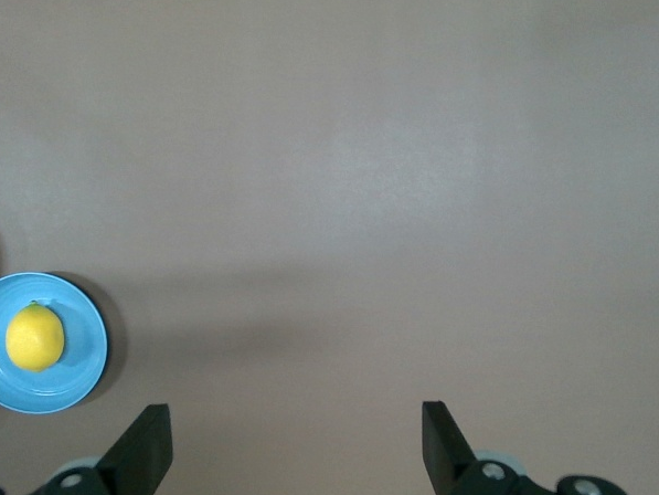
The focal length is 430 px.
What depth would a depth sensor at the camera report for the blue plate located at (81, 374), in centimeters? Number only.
58.8
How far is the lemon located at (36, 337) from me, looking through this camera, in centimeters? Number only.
53.9
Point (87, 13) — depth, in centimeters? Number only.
56.9
